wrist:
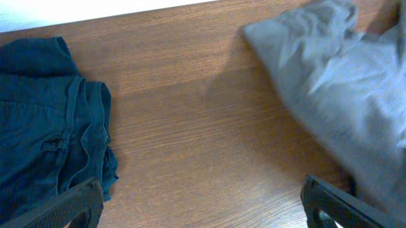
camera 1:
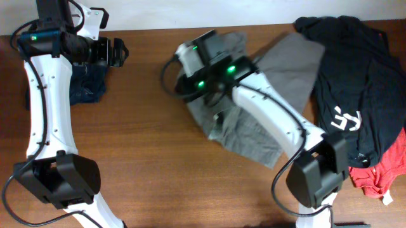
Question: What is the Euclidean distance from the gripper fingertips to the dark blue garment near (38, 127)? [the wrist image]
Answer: Looks like 30.5 centimetres.

